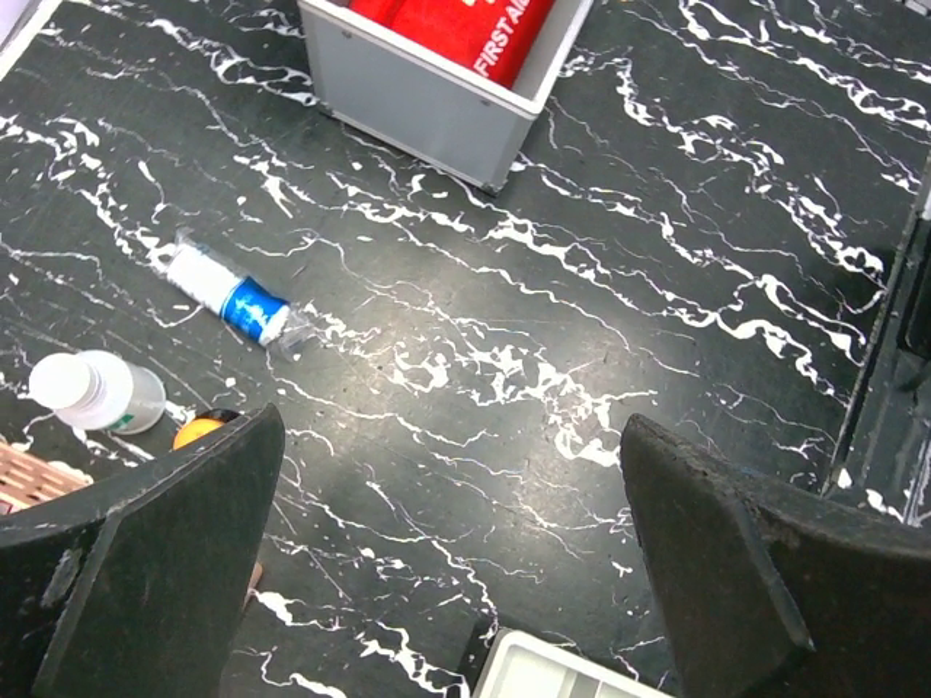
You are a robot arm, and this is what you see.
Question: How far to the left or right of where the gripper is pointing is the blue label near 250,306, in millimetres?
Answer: It's 137mm left.

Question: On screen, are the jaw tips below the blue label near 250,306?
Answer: Yes.

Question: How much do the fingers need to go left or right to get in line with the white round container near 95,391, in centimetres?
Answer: I'd say 19cm left.

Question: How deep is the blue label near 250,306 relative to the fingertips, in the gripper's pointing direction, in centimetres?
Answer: That'd be 19cm.

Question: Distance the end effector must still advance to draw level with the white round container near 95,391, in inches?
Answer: The white round container near 95,391: 4in.

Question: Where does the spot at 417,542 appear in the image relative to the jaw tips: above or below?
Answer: The spot at 417,542 appears below the jaw tips in the image.

